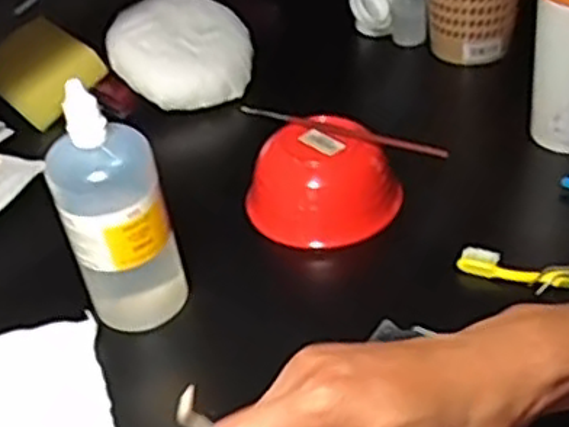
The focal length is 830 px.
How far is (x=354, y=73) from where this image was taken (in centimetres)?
80.0

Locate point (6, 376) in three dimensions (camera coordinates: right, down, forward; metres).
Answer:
(-0.164, 0.097, 0.483)

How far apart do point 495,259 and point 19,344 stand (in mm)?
300

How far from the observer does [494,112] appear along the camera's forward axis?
0.737m

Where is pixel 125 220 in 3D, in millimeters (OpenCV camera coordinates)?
(-89, 5, 468)

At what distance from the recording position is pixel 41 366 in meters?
0.486

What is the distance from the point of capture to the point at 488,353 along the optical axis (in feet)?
1.056

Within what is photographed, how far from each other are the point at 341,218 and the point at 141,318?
0.151 m

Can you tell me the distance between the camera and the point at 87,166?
46.4 centimetres

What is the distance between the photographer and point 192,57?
710mm

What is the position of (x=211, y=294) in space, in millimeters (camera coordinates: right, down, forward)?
(-66, 74, 745)

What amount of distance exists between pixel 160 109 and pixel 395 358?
44.8 centimetres

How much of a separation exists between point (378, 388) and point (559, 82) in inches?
14.13

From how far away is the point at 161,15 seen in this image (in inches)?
28.88

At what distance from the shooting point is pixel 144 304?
522 millimetres

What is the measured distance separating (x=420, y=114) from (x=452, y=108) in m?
0.031

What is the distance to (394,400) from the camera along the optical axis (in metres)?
0.302
